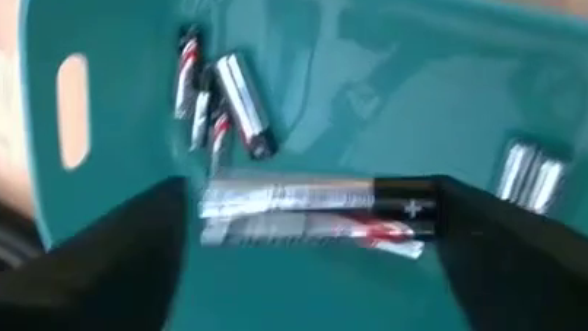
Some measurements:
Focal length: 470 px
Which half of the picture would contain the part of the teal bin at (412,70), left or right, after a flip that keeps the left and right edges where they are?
right
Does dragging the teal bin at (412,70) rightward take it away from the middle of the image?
yes
